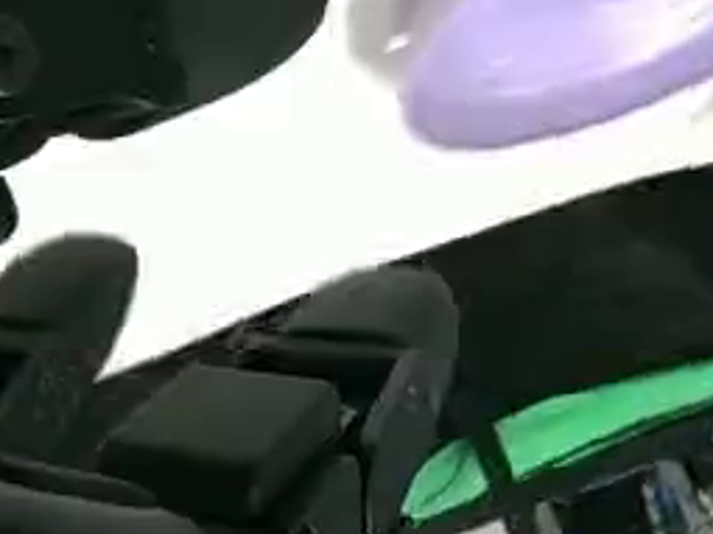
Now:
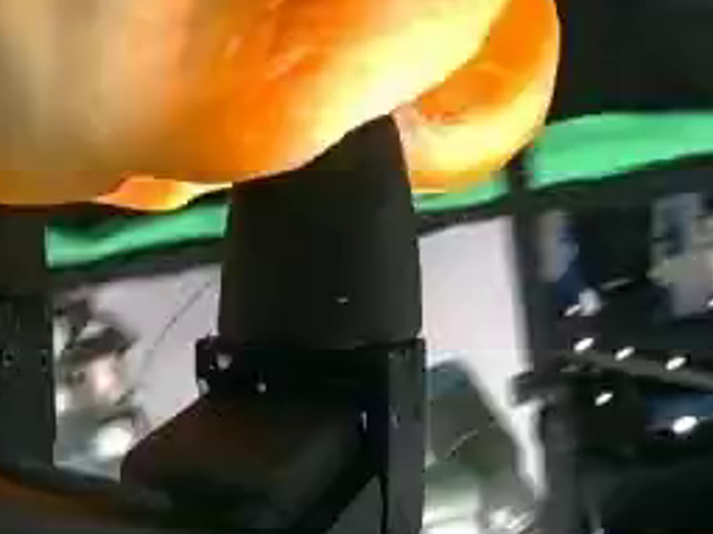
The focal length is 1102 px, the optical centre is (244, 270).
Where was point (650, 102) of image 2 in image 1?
[592, 381]
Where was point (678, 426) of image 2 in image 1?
out of view
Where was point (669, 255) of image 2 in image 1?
out of view
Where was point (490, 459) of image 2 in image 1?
out of view
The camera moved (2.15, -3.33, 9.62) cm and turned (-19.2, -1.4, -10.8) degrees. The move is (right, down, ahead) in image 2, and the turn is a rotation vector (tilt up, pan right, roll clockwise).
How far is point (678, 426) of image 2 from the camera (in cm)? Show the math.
In image 1: out of view, so can't triangulate
Depth ~ 497.9 cm
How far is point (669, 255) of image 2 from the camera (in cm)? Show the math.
In image 1: out of view, so can't triangulate
Depth ~ 449.3 cm
